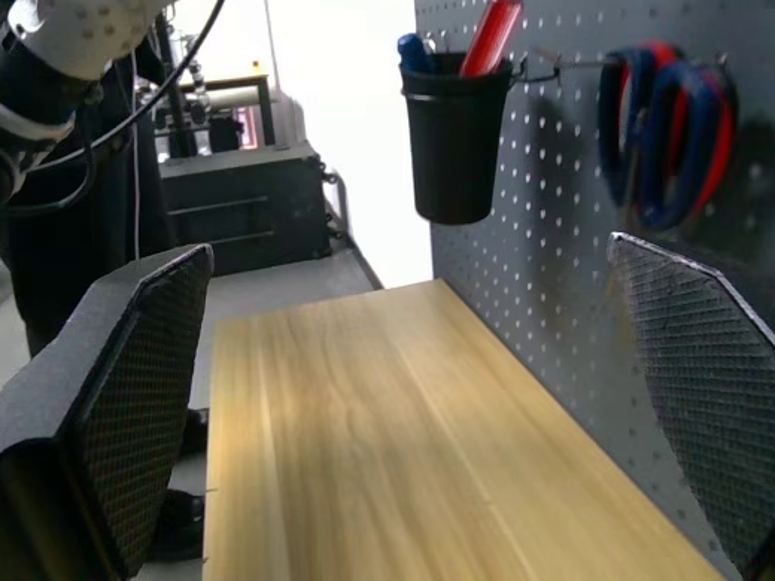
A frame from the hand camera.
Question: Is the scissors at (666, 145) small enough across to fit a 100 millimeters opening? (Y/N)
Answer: Y

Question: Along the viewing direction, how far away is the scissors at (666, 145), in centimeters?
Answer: It's 28.0 centimeters away.

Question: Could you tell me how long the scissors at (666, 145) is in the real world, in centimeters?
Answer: Around 9.0 centimeters, longest side.

